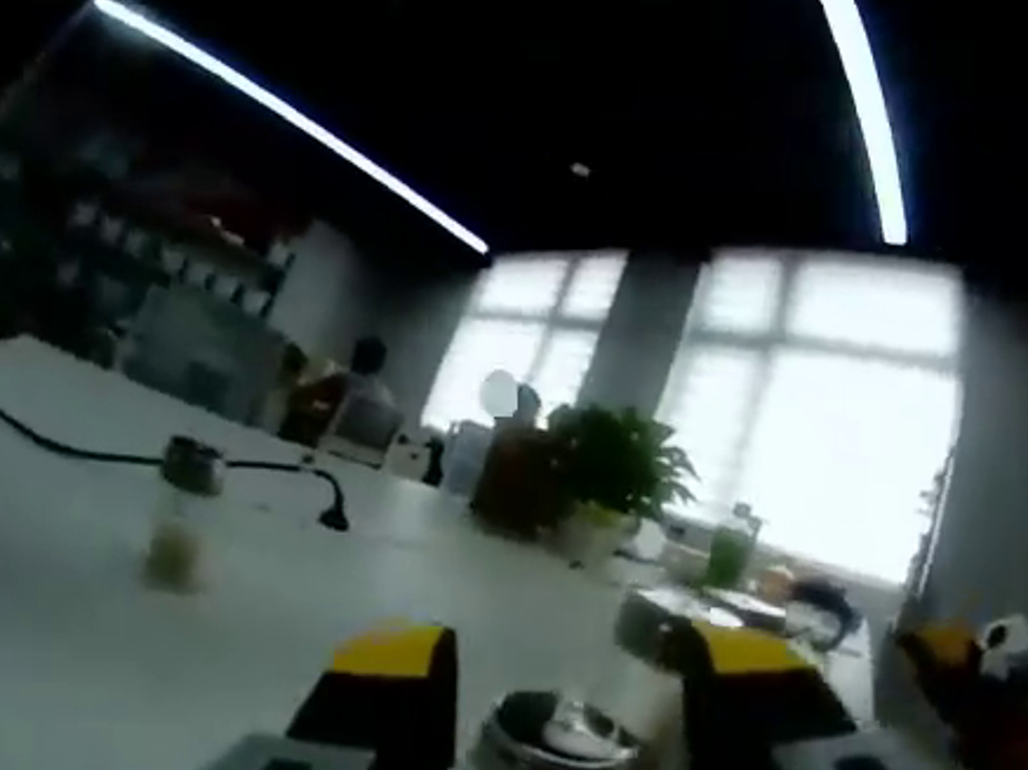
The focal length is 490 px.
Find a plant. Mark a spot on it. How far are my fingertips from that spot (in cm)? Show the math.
Where the fingertips would meet: at (563, 602), depth ~ 12.4 cm
Plant: at (619, 465), depth ~ 108.8 cm
Ahead = object depth - fingertip depth = 108.8 - 12.4 = 96.4 cm
Right of the fingertips ~ 10.7 cm
Down from the fingertips ~ 6.5 cm
Total distance = sqrt(ahead**2 + right**2 + down**2) = sqrt(96.4**2 + 10.7**2 + 6.5**2) = 97.2 cm
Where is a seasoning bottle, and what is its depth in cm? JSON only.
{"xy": [191, 465], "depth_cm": 22.1}
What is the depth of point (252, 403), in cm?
121.5
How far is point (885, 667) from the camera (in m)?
1.743
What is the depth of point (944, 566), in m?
1.738
